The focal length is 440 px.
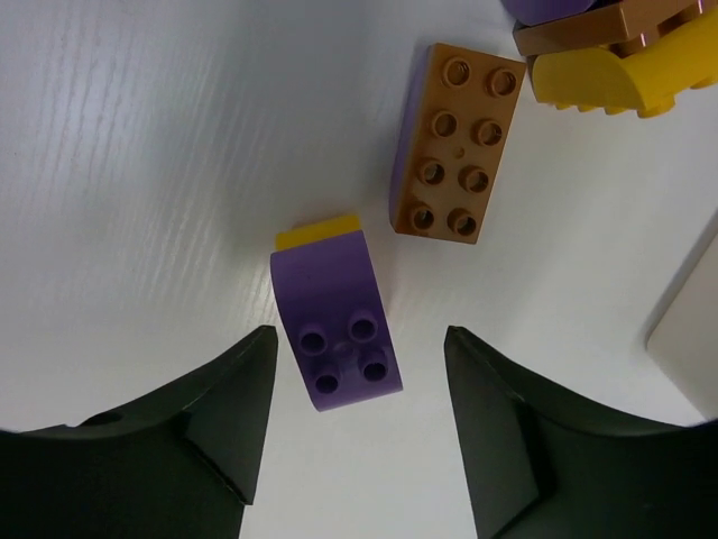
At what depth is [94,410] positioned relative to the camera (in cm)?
20.1

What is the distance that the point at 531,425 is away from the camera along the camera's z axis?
7.4 centimetres

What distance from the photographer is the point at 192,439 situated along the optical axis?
0.248 feet

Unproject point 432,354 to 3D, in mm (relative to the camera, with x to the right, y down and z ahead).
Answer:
(31, 38, 210)

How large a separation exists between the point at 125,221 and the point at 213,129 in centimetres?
5.1

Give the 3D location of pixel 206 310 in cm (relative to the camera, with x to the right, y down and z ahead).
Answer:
(-6.9, 1.5, 18.8)

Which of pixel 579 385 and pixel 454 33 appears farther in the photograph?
pixel 579 385

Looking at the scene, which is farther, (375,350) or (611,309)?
(611,309)

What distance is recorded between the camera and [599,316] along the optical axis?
0.213 m

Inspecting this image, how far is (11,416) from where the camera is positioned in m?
0.198

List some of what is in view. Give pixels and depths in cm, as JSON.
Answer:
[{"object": "yellow curved lego", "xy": [606, 76], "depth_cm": 12.3}, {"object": "orange eight-stud lego", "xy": [458, 144], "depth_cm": 14.8}, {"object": "purple lego", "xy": [334, 337], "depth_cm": 13.6}]

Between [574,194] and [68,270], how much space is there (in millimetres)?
211

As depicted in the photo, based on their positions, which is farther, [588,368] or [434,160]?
[588,368]

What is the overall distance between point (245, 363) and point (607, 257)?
17.0 centimetres

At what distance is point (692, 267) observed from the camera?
0.209m

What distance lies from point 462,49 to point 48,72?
0.139m

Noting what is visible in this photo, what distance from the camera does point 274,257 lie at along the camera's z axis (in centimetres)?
14.2

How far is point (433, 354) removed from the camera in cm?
21.1
